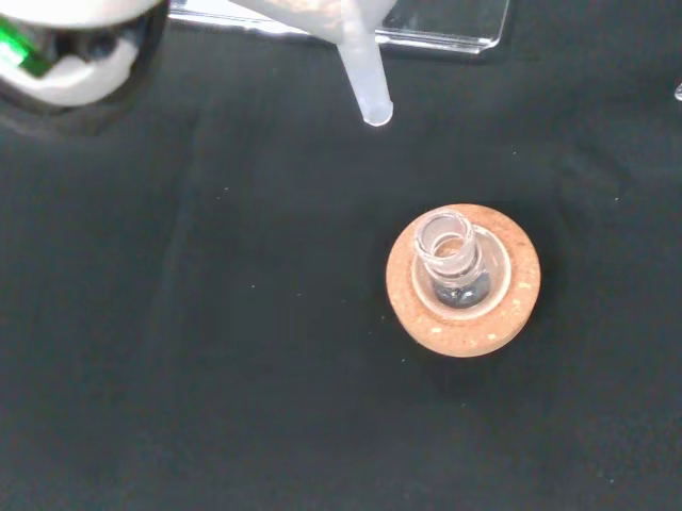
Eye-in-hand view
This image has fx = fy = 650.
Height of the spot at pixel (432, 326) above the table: 2.8 cm.
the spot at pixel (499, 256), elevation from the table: 3.7 cm.
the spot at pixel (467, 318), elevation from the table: 2.7 cm.
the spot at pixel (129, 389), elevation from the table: 0.0 cm.
